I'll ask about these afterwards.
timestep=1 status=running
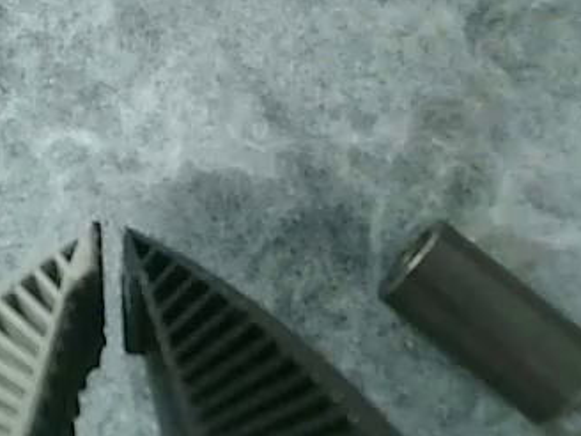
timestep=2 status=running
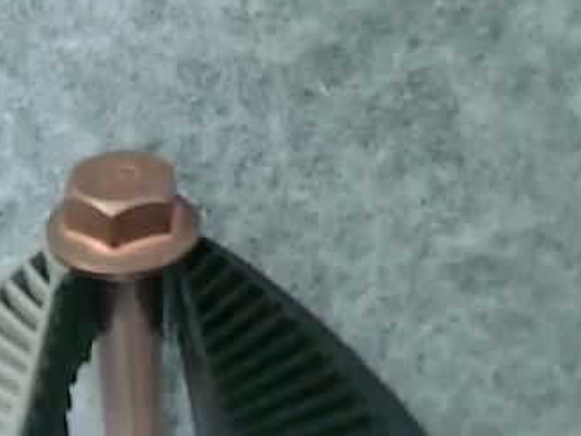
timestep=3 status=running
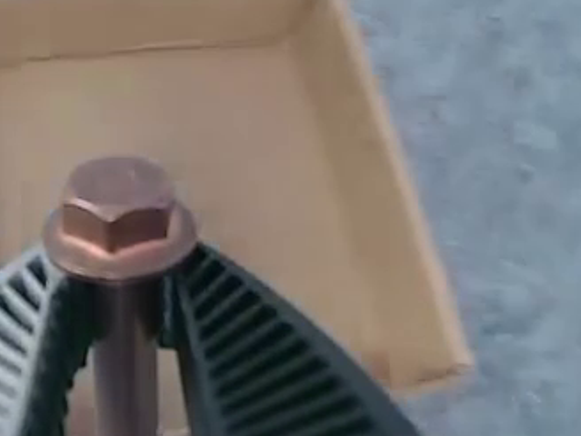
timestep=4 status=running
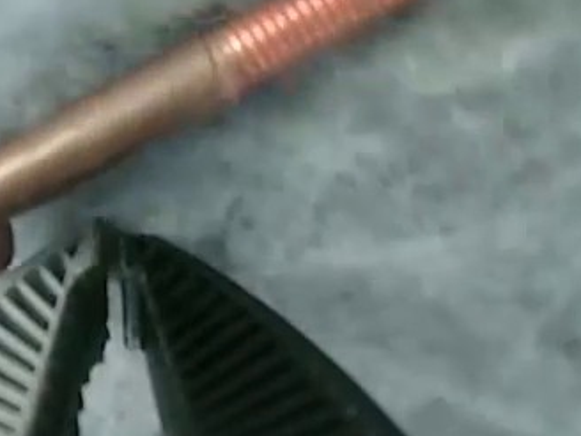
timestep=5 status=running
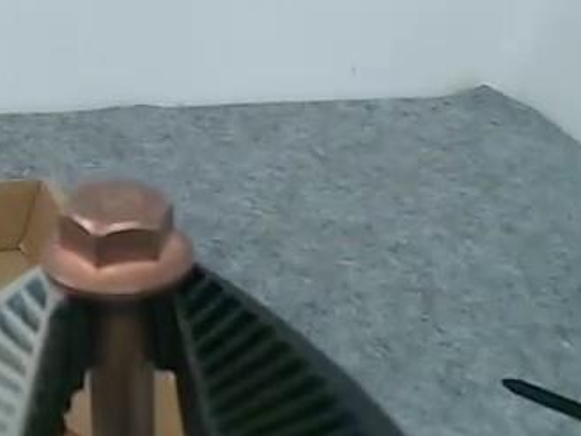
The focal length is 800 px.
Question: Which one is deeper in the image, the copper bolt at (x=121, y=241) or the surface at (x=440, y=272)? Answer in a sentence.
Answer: I'd go with the surface at (x=440, y=272).

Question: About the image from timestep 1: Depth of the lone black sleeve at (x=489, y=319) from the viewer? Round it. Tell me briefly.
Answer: 13 cm.

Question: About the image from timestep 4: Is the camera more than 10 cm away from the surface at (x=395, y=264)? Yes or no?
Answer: Yes

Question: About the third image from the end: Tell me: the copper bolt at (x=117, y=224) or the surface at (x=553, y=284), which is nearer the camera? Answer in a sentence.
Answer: That's the copper bolt at (x=117, y=224).

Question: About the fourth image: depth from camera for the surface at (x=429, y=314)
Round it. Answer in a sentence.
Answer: The surface at (x=429, y=314) sits about 16 cm away.

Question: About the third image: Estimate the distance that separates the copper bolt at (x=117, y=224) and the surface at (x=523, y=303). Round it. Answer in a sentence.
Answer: My estimate is 27 cm.

